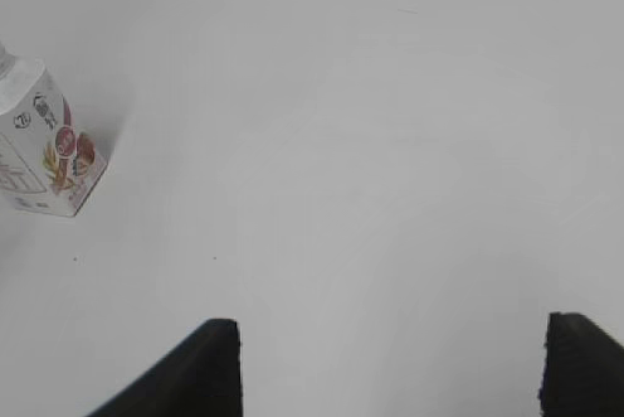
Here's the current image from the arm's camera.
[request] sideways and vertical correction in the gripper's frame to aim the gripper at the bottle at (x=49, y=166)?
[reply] 221 millimetres left; 56 millimetres down
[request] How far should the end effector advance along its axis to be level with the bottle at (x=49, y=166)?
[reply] 296 millimetres
